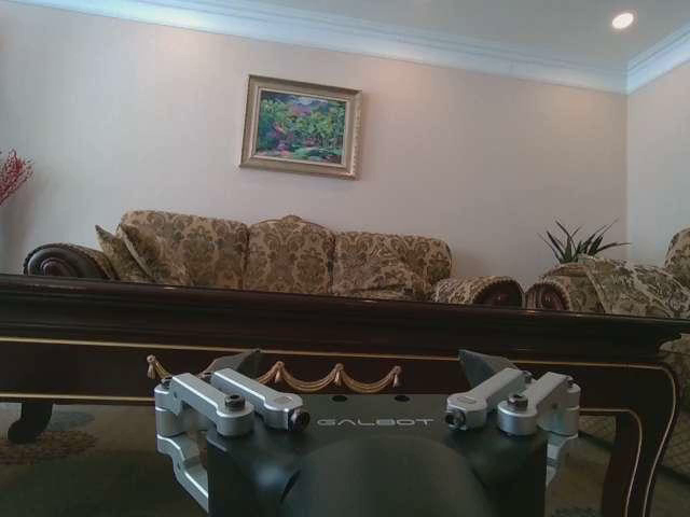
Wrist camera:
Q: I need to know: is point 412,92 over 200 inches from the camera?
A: no
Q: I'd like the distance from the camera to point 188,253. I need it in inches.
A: 93.9 inches
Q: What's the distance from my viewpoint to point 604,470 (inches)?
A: 52.4 inches
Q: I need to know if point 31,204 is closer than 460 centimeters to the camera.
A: yes
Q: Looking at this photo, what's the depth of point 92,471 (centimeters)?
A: 111.6 centimeters
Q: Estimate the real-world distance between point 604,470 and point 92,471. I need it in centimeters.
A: 152.9 centimeters
